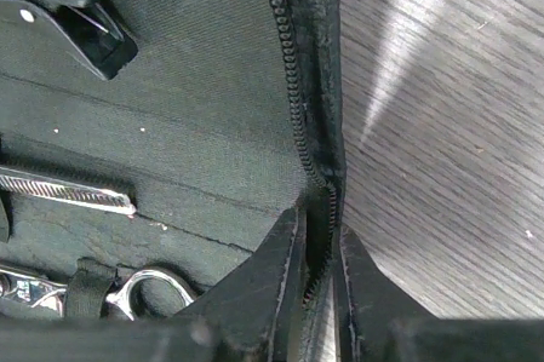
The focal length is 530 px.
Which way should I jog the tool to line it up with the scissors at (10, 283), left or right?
Left
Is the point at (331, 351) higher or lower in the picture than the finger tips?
Lower
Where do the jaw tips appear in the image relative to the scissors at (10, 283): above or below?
Above
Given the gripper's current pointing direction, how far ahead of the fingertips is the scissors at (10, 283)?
0.012 meters
